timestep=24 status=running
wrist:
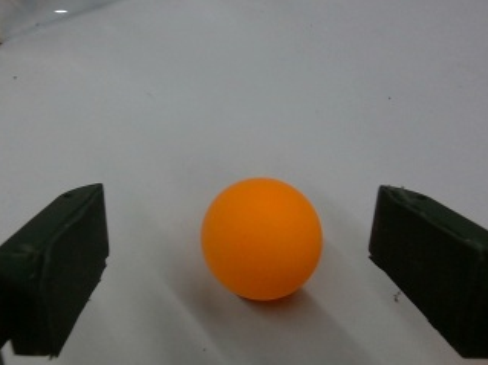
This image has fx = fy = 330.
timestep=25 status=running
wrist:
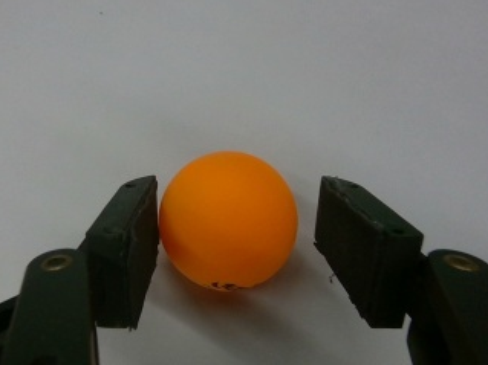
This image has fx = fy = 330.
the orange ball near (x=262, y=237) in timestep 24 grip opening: 0.04 meters.
